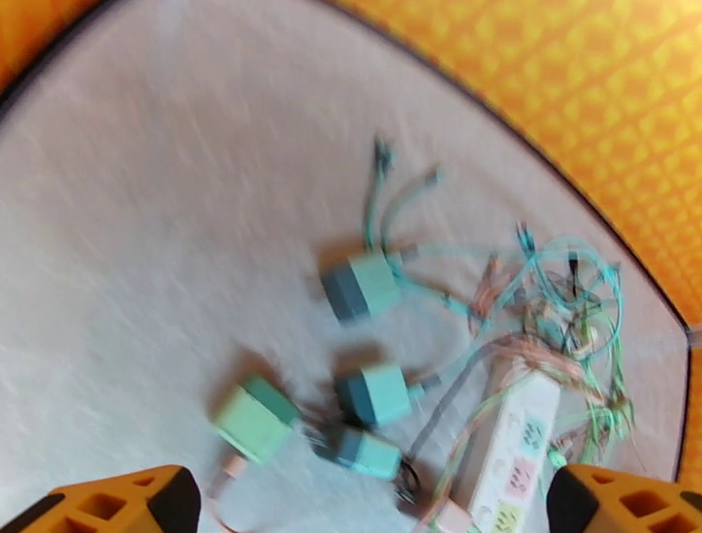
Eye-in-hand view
Input: Tell me if the light green plug located at (255, 419) is farther away than the surface at (580, 8). Return a boolean.
Output: false
Input: How far into the scene is the white power strip located at (515, 460), counting from the camera in cm? Roughly is fine. Leave out the unit.
Output: 30
Input: the depth at the surface at (430, 105) in cm? Roughly is fine. Leave out the unit.
Output: 42
Input: More than 68 cm between the camera and the surface at (282, 33)? Return a boolean.
Output: false
Input: How far apart, point to point, are the light green plug located at (255, 419) and the surface at (580, 8) in cm? Roughly is fine. Leave out the unit.
Output: 48
Input: What's the spatial distance between the white power strip located at (515, 460) and the surface at (402, 314) in cm? Roughly is fine. Leave out the unit.
Output: 17
Input: Distance of the surface at (430, 105) relative to the surface at (282, 33) in cm? Roughly is fine. Leave out the unit.
Output: 18
Input: Estimate the distance between the camera and the surface at (659, 452). Report lengths in cm. Roughly is fine. Leave out the unit.
Output: 50
